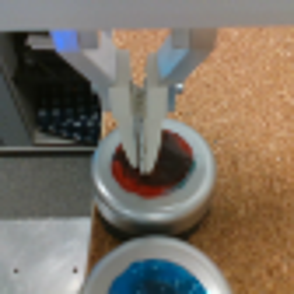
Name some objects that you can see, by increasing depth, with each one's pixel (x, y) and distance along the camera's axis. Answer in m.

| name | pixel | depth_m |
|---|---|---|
| round silver metal tin | [141, 250] | 0.165 |
| round silver metal tin | [127, 211] | 0.183 |

